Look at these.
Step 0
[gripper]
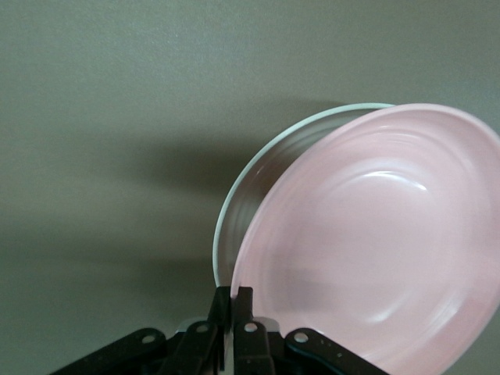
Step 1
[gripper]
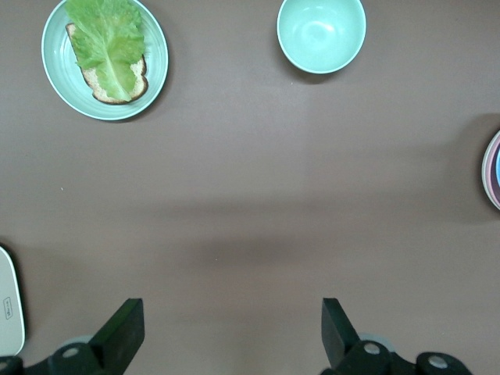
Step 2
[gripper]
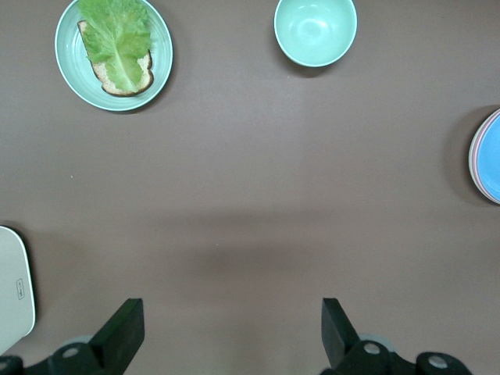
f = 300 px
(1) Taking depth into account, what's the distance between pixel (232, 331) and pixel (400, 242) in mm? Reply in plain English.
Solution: Just about 385 mm.
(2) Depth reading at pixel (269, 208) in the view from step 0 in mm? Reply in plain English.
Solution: 148 mm.
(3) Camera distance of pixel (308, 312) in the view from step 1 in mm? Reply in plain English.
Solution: Somewhere near 583 mm.
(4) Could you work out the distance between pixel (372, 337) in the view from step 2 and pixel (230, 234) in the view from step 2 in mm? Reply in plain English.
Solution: 368 mm
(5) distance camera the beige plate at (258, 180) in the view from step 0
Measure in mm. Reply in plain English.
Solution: Depth: 182 mm.
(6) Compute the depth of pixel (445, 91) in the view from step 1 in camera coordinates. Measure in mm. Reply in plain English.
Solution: Looks like 522 mm.
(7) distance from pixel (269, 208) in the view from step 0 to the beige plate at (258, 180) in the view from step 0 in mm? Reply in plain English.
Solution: Around 37 mm.
